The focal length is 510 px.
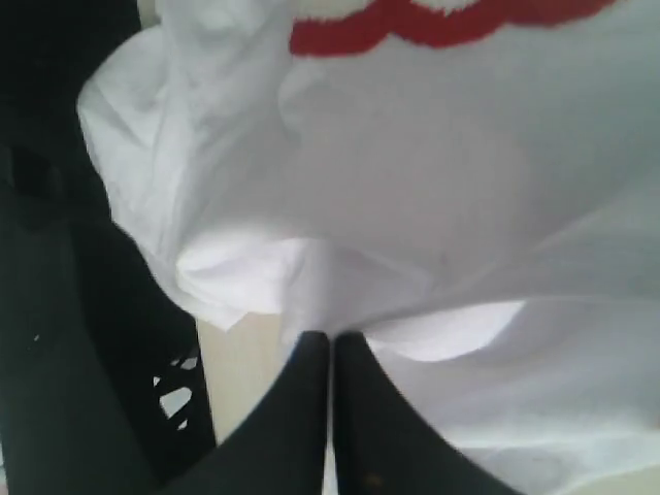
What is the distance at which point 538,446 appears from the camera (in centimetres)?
15.0

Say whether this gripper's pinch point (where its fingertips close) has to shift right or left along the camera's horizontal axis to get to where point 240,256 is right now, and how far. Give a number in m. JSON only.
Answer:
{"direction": "left", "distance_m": 0.033}

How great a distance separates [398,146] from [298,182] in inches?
1.47

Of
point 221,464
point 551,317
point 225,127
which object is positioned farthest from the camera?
point 225,127

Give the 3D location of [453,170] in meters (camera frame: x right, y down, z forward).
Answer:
(0.041, -0.019, 0.167)

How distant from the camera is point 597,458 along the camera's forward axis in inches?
5.83

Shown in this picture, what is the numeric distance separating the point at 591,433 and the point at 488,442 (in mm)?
28

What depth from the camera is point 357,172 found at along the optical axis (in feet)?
0.58

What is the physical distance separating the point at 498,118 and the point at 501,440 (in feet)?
0.32

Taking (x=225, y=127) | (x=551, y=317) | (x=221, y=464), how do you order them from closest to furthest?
(x=221, y=464) → (x=551, y=317) → (x=225, y=127)

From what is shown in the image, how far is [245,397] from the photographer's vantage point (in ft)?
0.65

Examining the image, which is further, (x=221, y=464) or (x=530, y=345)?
(x=530, y=345)

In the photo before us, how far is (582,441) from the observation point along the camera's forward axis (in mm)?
146

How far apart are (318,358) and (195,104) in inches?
5.40

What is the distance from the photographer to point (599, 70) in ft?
0.49

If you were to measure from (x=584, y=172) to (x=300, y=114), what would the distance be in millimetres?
97

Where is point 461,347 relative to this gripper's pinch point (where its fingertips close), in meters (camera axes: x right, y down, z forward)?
(0.040, 0.004, 0.040)

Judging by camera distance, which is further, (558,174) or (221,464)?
(558,174)

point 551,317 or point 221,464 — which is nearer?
point 221,464

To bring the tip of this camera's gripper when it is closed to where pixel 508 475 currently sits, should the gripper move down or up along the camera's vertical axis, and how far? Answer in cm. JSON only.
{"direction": "down", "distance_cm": 4.1}

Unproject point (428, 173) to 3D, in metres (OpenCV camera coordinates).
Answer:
(0.033, -0.018, 0.170)

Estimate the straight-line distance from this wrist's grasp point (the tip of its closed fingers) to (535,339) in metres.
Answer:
0.07

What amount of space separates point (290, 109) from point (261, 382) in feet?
0.34

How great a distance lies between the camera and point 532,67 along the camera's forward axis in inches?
6.22

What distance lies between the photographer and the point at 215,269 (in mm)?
186

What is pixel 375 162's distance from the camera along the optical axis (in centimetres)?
17.6

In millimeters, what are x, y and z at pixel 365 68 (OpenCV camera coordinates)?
(13, -57, 183)
